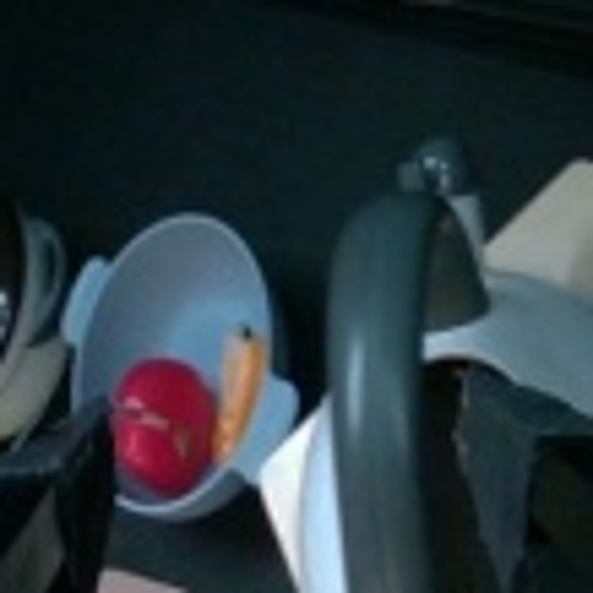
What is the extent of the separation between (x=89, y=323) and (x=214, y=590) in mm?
133

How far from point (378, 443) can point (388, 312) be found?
0.02 metres

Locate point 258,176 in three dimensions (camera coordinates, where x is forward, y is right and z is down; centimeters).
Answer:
(52.2, -2.4, -5.4)

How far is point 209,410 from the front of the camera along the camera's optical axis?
46.2 centimetres

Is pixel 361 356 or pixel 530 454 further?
pixel 361 356

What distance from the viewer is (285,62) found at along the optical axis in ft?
1.76

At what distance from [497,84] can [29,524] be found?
40.1 cm

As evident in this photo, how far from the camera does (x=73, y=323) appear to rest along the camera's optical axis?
1.607 ft

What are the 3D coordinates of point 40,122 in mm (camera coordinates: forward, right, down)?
(635, -193, -98)

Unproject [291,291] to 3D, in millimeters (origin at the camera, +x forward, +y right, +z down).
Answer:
(487, -4, -2)

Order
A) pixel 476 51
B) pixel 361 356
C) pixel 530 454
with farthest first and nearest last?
pixel 476 51 > pixel 361 356 > pixel 530 454

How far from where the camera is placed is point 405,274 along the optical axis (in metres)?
0.18

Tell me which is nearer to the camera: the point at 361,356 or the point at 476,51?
the point at 361,356

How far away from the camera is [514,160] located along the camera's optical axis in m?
0.45

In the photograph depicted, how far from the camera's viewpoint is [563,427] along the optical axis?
120mm

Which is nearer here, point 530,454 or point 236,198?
point 530,454

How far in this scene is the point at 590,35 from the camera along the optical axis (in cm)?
42.6

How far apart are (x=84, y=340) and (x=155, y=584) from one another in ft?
0.36

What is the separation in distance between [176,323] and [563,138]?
224mm

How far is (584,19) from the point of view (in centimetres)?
42.9

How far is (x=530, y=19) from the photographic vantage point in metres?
0.44

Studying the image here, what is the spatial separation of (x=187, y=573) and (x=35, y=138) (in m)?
0.29

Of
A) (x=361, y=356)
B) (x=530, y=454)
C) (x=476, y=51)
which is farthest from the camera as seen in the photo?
(x=476, y=51)
